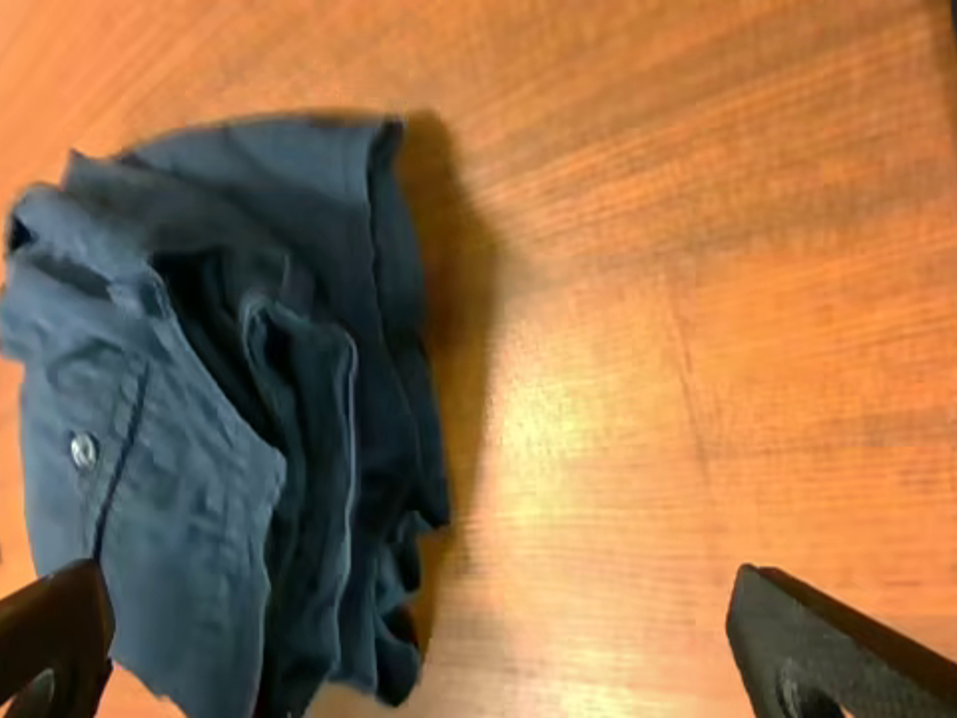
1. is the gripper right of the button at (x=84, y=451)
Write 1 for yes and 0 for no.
1
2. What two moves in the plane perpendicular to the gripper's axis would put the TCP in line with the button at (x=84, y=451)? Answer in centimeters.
left: 14.1; down: 7.0
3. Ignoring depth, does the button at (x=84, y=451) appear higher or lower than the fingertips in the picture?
higher
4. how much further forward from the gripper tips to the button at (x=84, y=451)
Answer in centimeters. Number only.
14.5
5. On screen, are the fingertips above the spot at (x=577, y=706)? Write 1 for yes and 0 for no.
1
